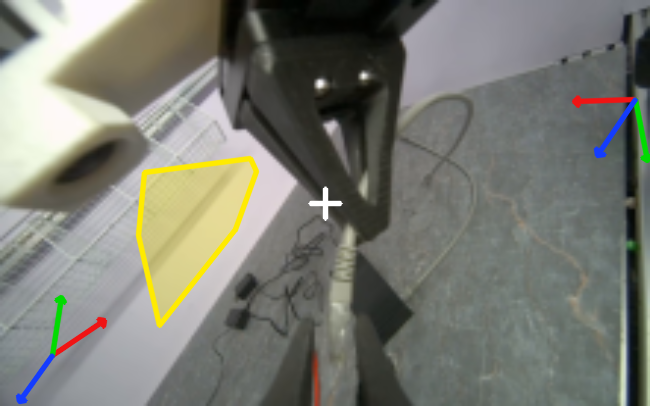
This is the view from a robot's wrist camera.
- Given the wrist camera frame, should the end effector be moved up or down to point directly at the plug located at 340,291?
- up
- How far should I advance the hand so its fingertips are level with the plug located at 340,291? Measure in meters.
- 0.007 m
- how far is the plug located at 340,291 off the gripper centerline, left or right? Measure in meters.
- 0.006 m right
